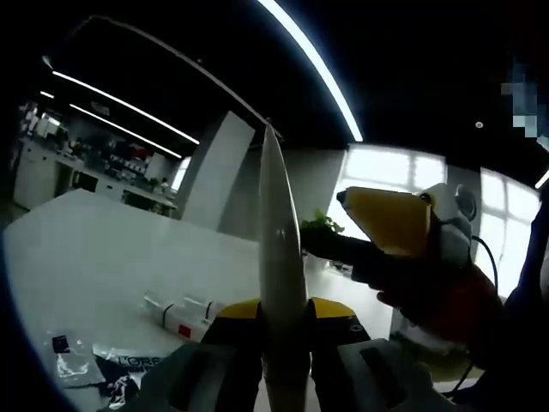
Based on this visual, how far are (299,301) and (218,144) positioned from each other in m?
3.042

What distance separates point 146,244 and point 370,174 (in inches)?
109.19

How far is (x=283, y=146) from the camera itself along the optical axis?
3508mm

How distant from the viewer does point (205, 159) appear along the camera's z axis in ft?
8.387

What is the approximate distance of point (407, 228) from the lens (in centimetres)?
6.1

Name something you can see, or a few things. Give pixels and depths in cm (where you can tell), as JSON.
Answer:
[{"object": "table", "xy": [94, 249]}, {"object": "white bottle", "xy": [184, 316], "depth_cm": 15.9}]

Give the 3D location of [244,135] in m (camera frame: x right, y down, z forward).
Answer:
(-0.689, -1.464, 3.006)

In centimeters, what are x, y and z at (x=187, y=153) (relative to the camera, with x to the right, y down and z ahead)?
(-285.5, -188.3, 466.2)

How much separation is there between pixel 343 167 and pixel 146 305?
2950 mm

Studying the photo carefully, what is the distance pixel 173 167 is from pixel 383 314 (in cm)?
586.8

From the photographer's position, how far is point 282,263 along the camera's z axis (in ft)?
0.279

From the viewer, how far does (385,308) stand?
0.532 metres

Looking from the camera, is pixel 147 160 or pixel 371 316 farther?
pixel 147 160

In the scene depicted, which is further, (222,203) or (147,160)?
(147,160)

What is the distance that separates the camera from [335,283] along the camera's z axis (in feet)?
2.574

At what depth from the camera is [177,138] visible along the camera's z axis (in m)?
4.037

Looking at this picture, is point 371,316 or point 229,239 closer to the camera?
point 371,316

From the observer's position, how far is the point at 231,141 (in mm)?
2823
